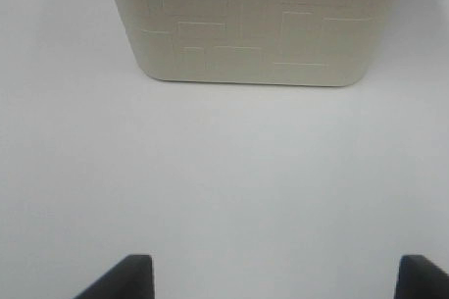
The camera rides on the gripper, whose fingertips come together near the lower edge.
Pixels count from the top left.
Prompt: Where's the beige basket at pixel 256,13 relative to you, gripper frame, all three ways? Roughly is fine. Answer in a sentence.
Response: The move is 0.01 metres to the left, 0.05 metres up and 0.27 metres forward.

